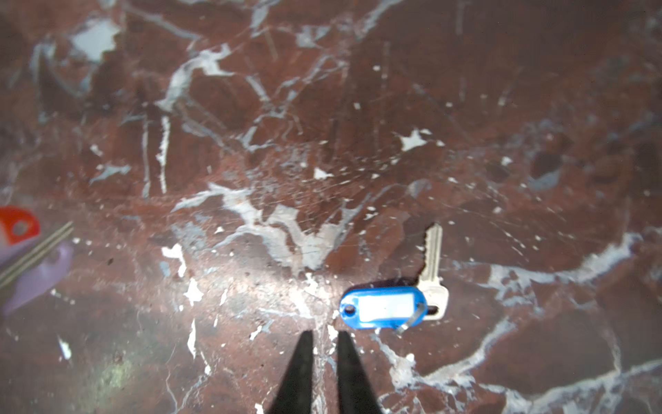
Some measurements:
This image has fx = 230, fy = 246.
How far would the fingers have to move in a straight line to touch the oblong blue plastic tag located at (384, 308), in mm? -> 52
